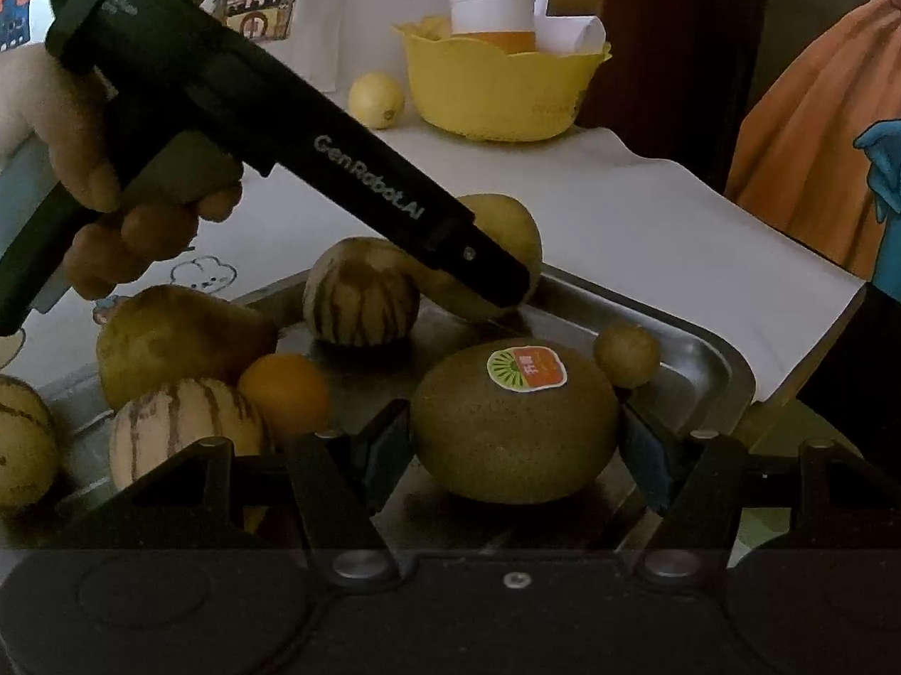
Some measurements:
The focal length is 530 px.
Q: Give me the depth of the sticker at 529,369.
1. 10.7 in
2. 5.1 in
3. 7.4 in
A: 2.
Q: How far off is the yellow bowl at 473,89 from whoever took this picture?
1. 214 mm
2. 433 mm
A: 2.
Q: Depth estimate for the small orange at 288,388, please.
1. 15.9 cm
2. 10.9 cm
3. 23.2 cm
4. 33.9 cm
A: 1.
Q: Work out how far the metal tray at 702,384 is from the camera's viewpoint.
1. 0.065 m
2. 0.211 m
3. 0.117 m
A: 2.
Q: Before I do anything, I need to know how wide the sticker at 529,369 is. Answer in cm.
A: 1.9 cm
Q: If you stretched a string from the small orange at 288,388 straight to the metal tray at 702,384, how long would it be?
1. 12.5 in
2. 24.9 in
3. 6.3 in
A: 3.
